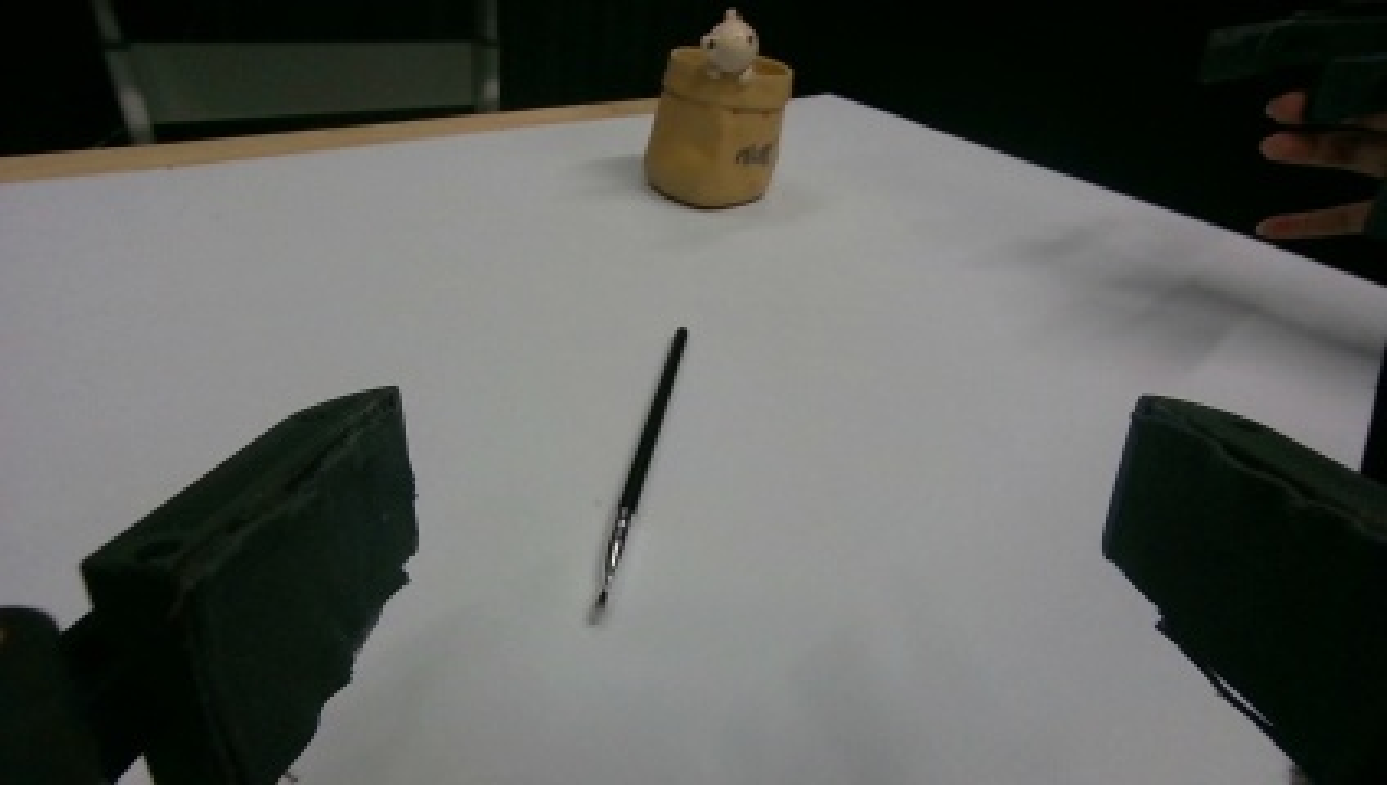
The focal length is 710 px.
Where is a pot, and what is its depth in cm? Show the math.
Position in the image: (721, 129)
Edge pixels: (700, 208), (728, 77)
Span in pixels = sqrt((728 - 700)^2 + (208 - 77)^2) = 134 px
True span ≈ 7.4 cm
Depth = focal length * true span / span in pixels = 710 * 7.4 / 134 = 39.2 cm
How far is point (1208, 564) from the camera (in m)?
0.075
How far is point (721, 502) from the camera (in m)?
0.225
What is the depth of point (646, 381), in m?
0.272
